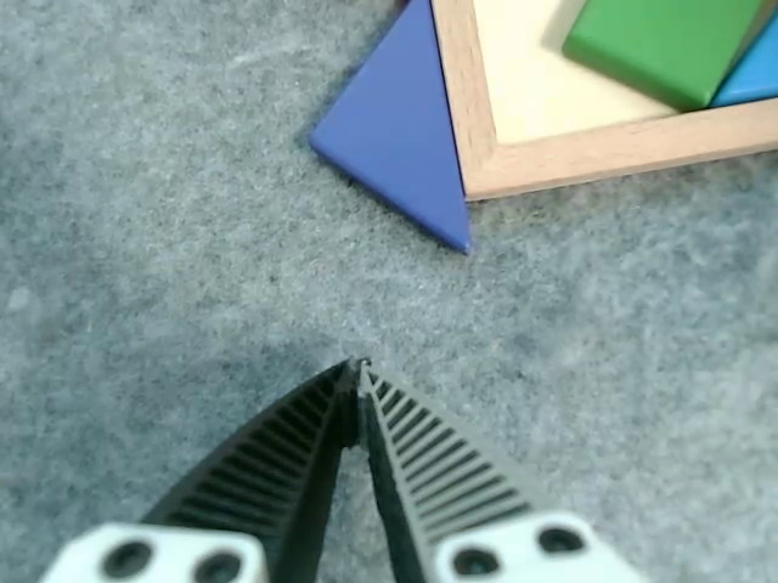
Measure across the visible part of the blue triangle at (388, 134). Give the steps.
Actual size ~ 3.2 cm
Edge pixels: (314, 148), (450, 124)
Size in pixels = sqrt((450 - 314)**2 + (148 - 124)**2) = 138 px
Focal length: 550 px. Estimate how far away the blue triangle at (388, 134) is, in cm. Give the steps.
Distance from the camera = focal length * actual size / size in pixels = 550 * 3.2 / 138 = 12.8 cm
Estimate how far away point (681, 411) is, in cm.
12.5
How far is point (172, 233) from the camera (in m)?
0.14
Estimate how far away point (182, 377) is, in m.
0.14
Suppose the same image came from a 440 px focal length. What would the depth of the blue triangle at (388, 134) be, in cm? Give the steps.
Distance from the camera = focal length * actual size / size in pixels = 440 * 3.2 / 138 = 10.2 cm
